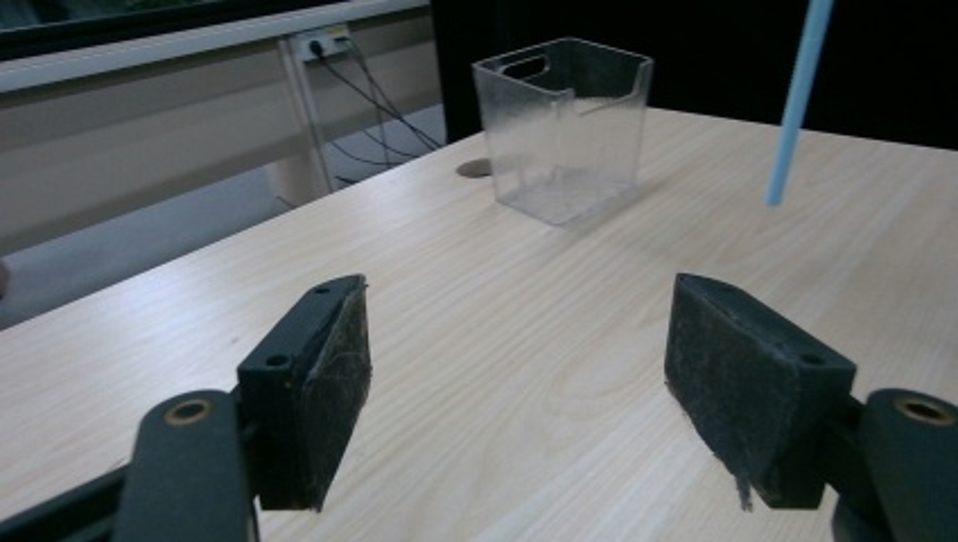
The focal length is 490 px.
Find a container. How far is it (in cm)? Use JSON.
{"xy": [543, 152], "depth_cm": 35.4}
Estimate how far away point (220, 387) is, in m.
0.28
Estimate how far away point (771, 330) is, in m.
0.07
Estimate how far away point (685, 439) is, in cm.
21.8
